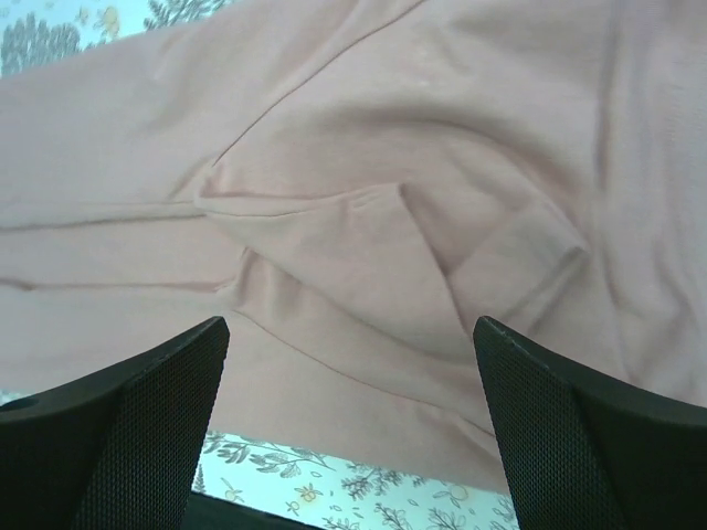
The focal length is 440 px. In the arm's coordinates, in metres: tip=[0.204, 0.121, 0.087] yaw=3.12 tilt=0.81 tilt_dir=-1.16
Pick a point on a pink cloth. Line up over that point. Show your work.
Pink cloth: pixel (347, 177)
Where the gripper would land: (414, 286)
Offset right in the image ≈ -0.036 m
Offset up in the image ≈ 0.054 m
Image right, in the arm's axes = (cos(yaw), sin(yaw)) = (cos(3.12), sin(3.12)) = (-1.000, 0.022)
Image up, in the arm's axes = (-sin(yaw), cos(yaw)) = (-0.022, -1.000)
Move = offset right × image right + offset up × image up = -0.036 × (-1.000, 0.022) + 0.054 × (-0.022, -1.000) = (0.035, -0.055) m
Target = tip + move = (0.204, 0.121) + (0.035, -0.055) = (0.239, 0.066) m
Length of the move = √(0.035² + (-0.055)²) = 0.065 m
Lined up before the move (within 0.02 m)? 0.065 ≥ 0.02, so no
